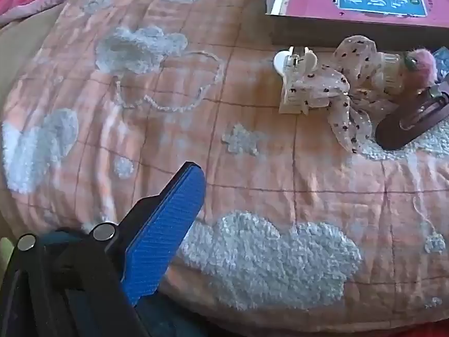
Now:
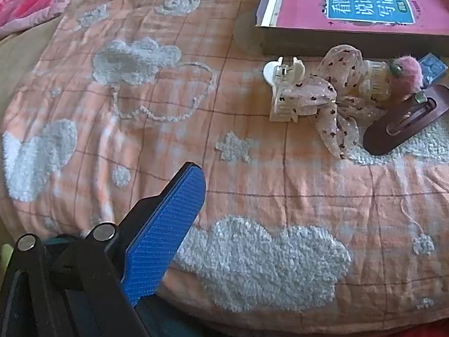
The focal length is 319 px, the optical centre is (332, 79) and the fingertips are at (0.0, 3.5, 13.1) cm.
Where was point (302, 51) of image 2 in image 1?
[312, 42]
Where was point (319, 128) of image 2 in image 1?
[330, 121]
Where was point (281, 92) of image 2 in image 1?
[292, 83]
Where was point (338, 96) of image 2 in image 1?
[351, 89]
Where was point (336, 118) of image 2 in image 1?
[348, 111]
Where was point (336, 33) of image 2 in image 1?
[348, 24]
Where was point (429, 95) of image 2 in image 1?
[443, 90]
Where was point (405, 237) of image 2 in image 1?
[416, 235]
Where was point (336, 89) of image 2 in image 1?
[348, 81]
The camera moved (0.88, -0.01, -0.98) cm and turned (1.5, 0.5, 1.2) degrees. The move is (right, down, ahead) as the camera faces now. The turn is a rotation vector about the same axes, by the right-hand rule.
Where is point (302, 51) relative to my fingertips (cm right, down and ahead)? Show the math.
Match in image 1: (312, 42)
Lens distortion: small
Without the rotation = (312, 42) rotated by (-1.5, -0.5, -1.2) degrees = (309, 51)
Shift in x = 309 - 302 = 7 px, too small to triangulate
Depth by eye ≈ 36.5 cm
Right of the camera = (x - centre x) × depth / focal length = (302 - 332) × 36.5 / 319 = -3.4 cm
Down from the camera = (y - centre y) × depth / focal length = (51 - 79) × 36.5 / 319 = -3.2 cm
Offset = (right, down, depth) - fingertips = (-3.4, -3.2, 36.5) - (0.0, 3.5, 13.1) = (-3.4, -6.7, 23.4) cm
Between the fingers? no
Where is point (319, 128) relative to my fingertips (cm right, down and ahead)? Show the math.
Match in image 1: (330, 121)
Lens distortion: small
Without the rotation = (330, 121) rotated by (-1.5, -0.5, -1.2) degrees = (328, 130)
Shift in x = 328 - 319 = 9 px, too small to triangulate
Depth by eye ≈ 28.2 cm
Right of the camera = (x - centre x) × depth / focal length = (319 - 332) × 28.2 / 319 = -1.1 cm
Down from the camera = (y - centre y) × depth / focal length = (128 - 79) × 28.2 / 319 = 4.3 cm
Offset = (right, down, depth) - fingertips = (-1.1, 4.3, 28.2) - (0.0, 3.5, 13.1) = (-1.1, 0.8, 15.1) cm
Between the fingers? no
